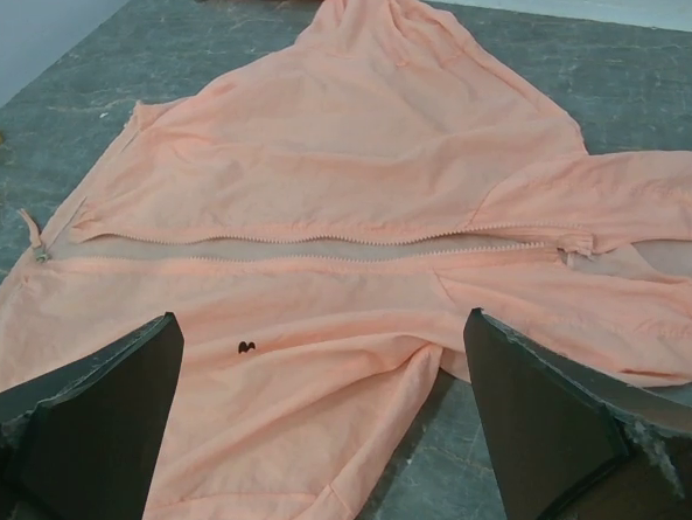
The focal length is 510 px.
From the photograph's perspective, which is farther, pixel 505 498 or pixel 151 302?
pixel 151 302

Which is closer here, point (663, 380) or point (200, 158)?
point (663, 380)

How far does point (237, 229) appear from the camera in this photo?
465 mm

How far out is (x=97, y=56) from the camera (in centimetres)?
71.4

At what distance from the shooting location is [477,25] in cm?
59.0

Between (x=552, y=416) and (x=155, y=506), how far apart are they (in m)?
0.313

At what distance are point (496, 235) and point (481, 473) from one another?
183mm

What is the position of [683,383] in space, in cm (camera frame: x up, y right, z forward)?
(-7.8, 21.2, 32.1)

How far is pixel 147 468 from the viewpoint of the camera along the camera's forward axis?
118 mm

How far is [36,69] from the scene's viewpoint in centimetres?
78.0

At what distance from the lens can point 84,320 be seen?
1.413ft

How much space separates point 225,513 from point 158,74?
21.84 inches

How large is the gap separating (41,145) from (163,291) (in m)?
0.326

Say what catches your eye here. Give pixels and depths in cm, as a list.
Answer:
- slider (40,250): 49.7 cm

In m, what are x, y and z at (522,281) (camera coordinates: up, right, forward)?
(-0.016, 0.129, 0.376)

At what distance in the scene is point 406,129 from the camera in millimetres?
492

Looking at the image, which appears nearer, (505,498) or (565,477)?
(565,477)

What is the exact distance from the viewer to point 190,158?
523 mm
